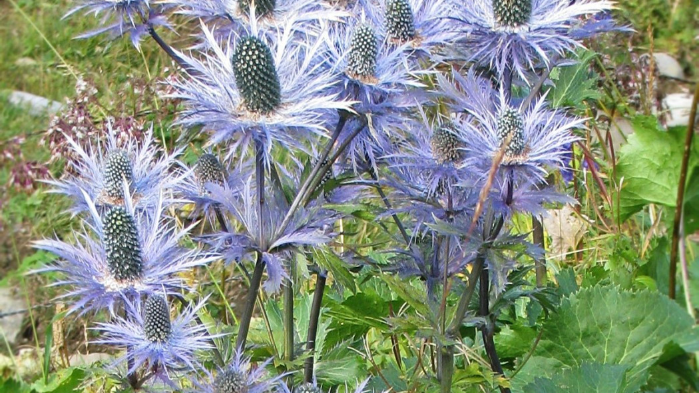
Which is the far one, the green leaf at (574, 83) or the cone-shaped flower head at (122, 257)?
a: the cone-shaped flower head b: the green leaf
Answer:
b
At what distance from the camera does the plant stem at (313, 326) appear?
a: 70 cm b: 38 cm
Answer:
a
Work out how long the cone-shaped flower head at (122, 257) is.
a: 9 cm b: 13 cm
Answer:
a
